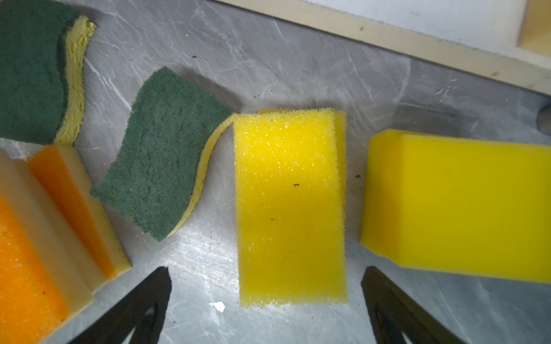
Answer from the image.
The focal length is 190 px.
Question: What distance separates the coarse yellow sponge at column 290, row 205 from the camera?
Answer: 12.3 centimeters

Question: Estimate the vertical offset, in the gripper frame, from the end-effector axis to the coarse yellow sponge at column 290, row 205.
Answer: 1.2 centimeters up

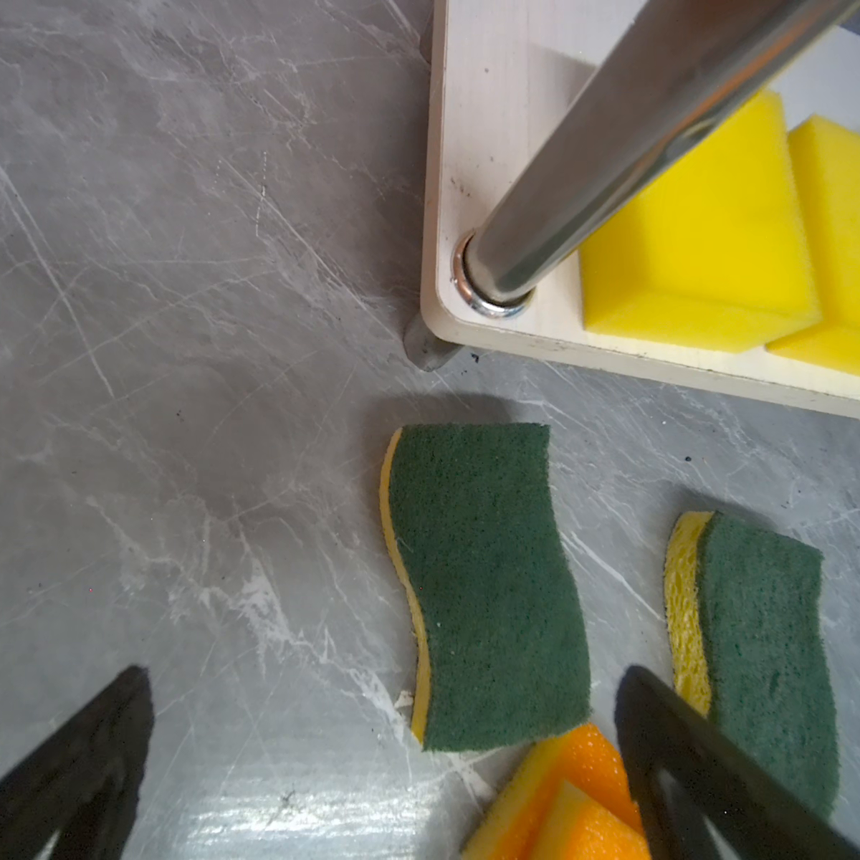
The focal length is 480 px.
Question: What distance separates the chrome post at column 646, row 149 from the camera?
Answer: 9.7 centimeters

Question: Estimate the vertical offset, in the gripper frame, from the end-effector axis to the chrome post at column 646, row 149.
Answer: 9.0 centimeters up

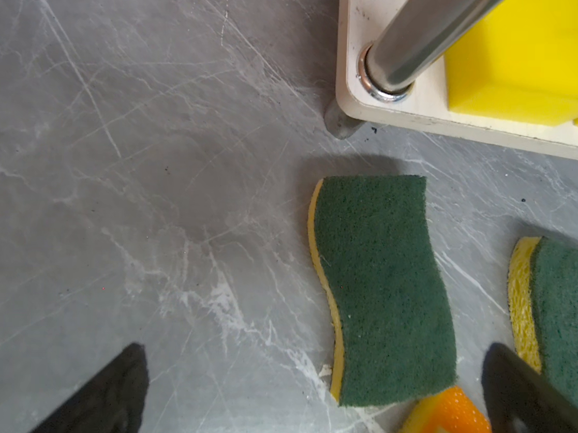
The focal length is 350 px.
Question: What distance separates the green sponge at column 381, row 287 from the camera?
Answer: 18.8 centimeters

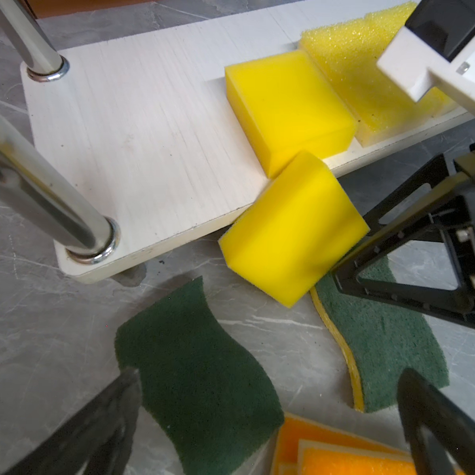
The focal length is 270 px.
Question: What distance separates the green sponge at column 195, row 370 from the camera?
Answer: 17.7 centimeters

